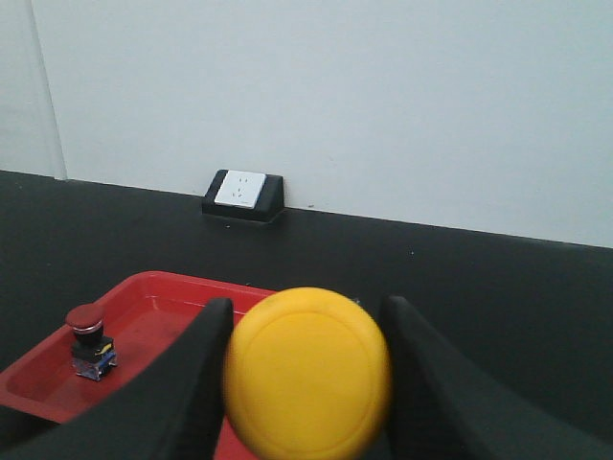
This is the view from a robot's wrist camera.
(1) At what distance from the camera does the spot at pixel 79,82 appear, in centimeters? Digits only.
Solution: 105.3
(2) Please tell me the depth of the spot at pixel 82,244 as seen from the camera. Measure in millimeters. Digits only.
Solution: 839
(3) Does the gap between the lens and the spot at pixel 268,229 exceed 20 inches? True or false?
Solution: True
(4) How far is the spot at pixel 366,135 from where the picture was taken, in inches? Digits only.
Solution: 35.1
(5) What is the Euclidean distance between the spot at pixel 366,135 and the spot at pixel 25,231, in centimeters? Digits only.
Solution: 65.9
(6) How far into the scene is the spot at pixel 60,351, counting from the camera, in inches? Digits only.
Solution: 21.5
